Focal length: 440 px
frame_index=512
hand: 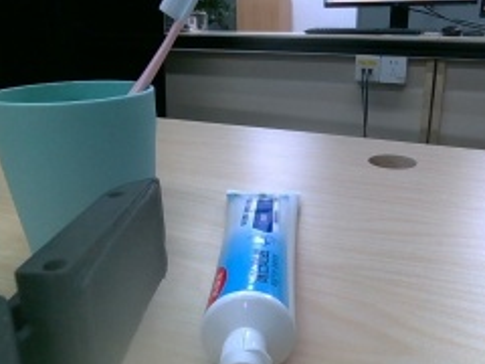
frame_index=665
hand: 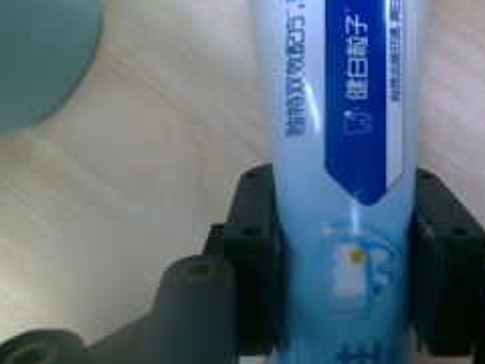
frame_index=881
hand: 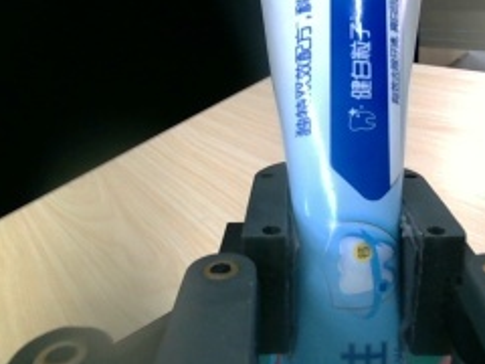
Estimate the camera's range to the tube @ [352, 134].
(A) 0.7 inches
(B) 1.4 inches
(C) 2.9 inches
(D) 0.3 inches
C

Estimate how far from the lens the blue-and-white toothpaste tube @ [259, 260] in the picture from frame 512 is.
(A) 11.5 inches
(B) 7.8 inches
B

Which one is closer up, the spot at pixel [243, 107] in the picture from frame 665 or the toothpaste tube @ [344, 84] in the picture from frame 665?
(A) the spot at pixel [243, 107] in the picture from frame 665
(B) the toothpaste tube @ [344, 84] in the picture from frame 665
B

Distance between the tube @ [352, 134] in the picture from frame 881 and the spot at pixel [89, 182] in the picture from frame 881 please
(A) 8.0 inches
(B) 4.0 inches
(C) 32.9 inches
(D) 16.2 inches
D

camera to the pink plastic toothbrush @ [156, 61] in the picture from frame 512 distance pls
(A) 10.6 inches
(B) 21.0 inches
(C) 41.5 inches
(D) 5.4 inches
A

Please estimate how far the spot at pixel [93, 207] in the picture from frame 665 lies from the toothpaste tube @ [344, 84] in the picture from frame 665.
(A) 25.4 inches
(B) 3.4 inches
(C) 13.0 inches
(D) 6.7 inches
B

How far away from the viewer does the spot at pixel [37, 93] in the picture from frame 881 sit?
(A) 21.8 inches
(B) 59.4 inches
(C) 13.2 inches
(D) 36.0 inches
D

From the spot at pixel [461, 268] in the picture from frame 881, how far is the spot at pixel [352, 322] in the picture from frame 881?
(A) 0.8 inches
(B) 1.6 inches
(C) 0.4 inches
A

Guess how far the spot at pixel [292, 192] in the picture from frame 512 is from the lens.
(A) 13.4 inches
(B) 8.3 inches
A

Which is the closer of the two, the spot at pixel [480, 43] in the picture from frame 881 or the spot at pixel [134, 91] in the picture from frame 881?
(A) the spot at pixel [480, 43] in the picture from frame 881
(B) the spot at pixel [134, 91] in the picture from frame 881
B

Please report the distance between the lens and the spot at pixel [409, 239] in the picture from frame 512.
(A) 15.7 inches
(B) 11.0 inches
B

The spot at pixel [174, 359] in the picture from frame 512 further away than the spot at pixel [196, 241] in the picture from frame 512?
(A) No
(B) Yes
A

